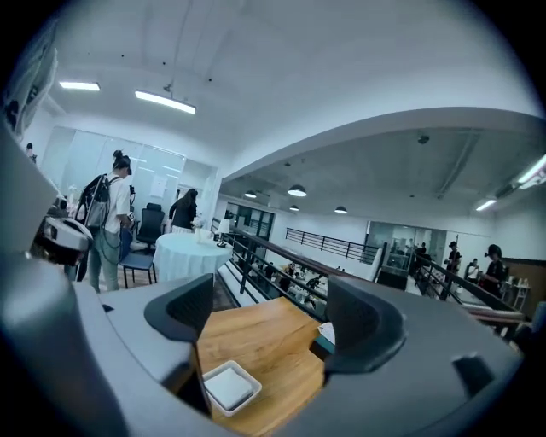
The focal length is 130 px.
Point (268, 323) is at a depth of 1.8 feet.
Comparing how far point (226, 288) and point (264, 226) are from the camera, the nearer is point (226, 288).
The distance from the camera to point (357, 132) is 3.0 feet.
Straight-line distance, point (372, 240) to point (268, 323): 20.1 feet.
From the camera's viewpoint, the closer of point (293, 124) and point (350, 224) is point (293, 124).
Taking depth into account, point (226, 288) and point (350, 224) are 18.6 feet apart.
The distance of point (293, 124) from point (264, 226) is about 20.1 feet.
